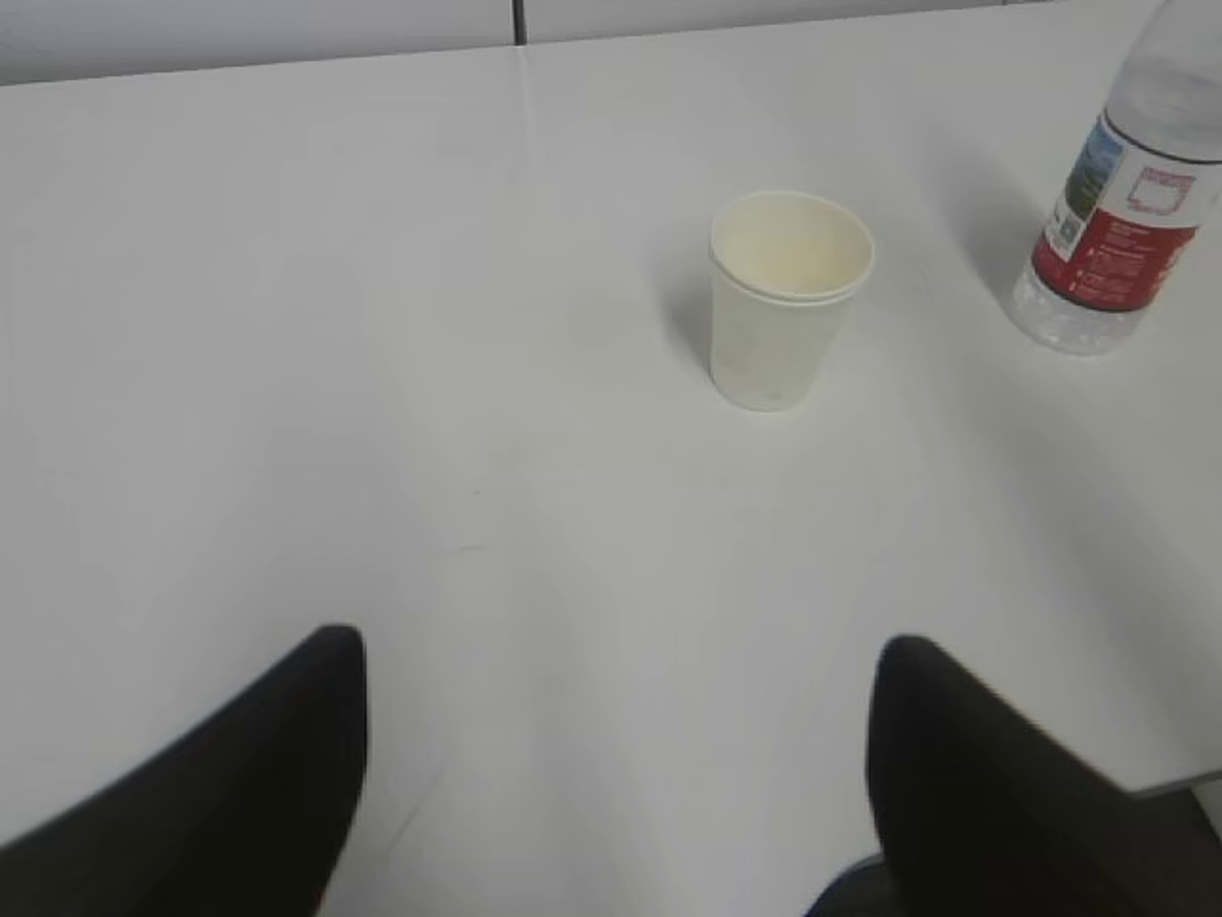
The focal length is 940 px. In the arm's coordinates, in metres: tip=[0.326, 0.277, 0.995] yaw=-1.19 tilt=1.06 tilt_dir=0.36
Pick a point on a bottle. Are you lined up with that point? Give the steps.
Bottle: pixel (1125, 213)
Where the gripper would land, going straight down: below the image
Gap right in the image: about 0.229 m
Gap up in the image: about 0.291 m
Image right, in the arm's axes = (cos(yaw), sin(yaw)) = (cos(-1.19), sin(-1.19)) = (0.372, -0.928)
Image up, in the arm's axes = (-sin(yaw), cos(yaw)) = (0.928, 0.372)
Move = gap right * image right + gap up * image up = 0.229 * (0.372, -0.928) + 0.291 * (0.928, 0.372) = (0.355, -0.104) m
New position = tip + move = (0.326, 0.277) + (0.355, -0.104) = (0.681, 0.173) m
Length of the move = sqrt(0.355^2 + (-0.104)^2) = 0.370 m
Lined up (within 0.02 m)? 0.370 >= 0.02, so no
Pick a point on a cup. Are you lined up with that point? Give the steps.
Cup: pixel (783, 295)
Where the gripper would land, going straight down: below the image
Gap right in the image: about 0.072 m
Gap up in the image: about 0.234 m
Image right, in the arm's axes = (cos(yaw), sin(yaw)) = (cos(-1.19), sin(-1.19)) = (0.372, -0.928)
Image up, in the arm's axes = (-sin(yaw), cos(yaw)) = (0.928, 0.372)
Move = gap right * image right + gap up * image up = 0.072 * (0.372, -0.928) + 0.234 * (0.928, 0.372) = (0.244, 0.020) m
New position = tip + move = (0.326, 0.277) + (0.244, 0.020) = (0.570, 0.297) m
Length of the move = sqrt(0.244^2 + 0.020^2) = 0.245 m
Lined up (within 0.02 m)? 0.245 >= 0.02, so no
